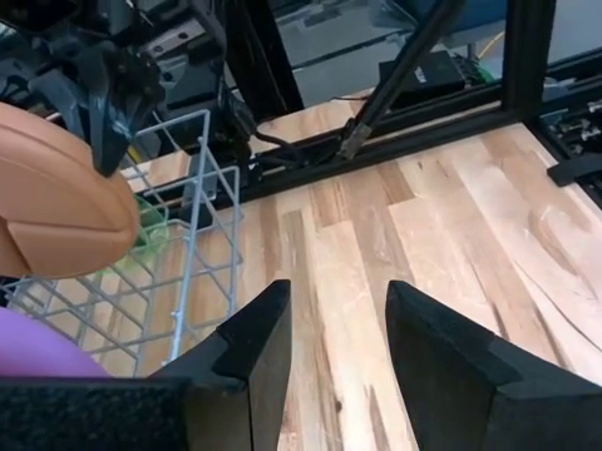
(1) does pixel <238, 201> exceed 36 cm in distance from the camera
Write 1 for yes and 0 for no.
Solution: 1
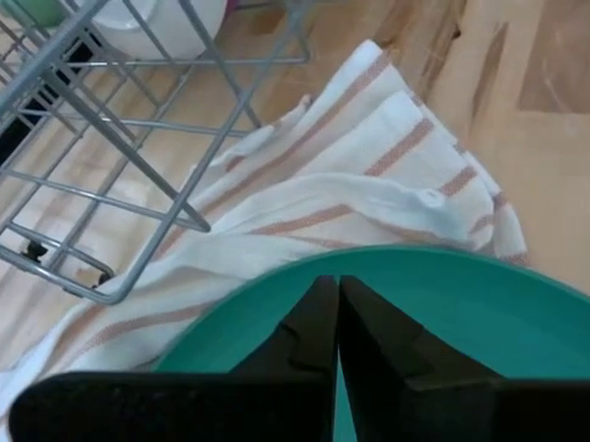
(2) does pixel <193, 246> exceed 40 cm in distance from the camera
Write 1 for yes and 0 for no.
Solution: 0
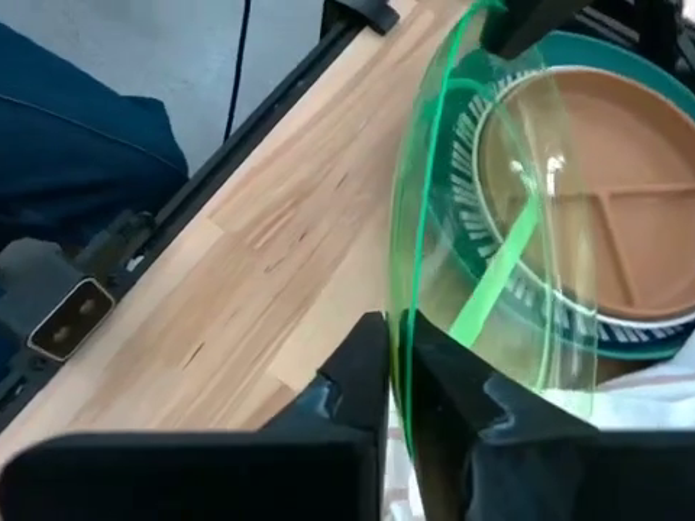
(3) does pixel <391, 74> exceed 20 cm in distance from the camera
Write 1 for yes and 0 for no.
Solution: 1
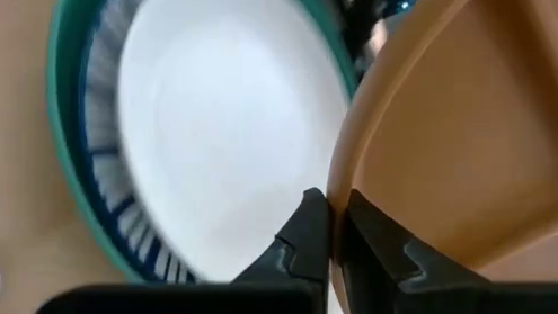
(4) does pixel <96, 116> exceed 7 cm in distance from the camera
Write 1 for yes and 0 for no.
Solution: 1
